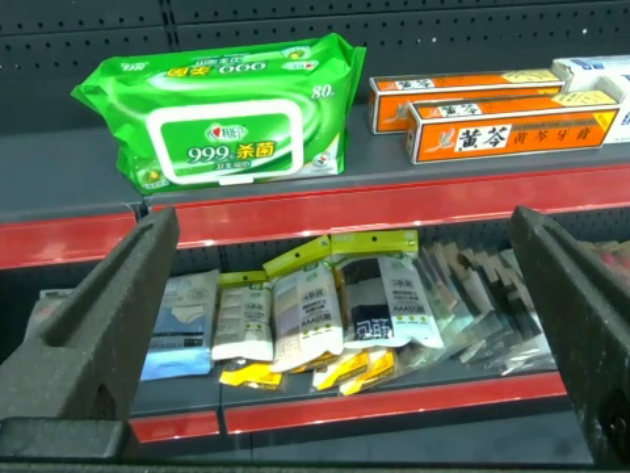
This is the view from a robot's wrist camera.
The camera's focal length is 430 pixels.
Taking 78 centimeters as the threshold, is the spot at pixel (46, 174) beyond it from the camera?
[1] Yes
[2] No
2
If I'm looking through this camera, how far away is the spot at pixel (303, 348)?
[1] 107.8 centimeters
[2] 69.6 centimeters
2
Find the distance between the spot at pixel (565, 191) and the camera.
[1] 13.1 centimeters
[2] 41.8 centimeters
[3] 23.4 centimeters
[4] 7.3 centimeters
2
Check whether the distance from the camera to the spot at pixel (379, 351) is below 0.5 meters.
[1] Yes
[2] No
2
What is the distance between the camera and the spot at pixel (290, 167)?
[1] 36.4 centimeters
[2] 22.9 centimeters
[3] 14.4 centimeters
1
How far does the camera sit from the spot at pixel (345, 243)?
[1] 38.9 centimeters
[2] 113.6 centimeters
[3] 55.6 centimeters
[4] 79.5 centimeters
4
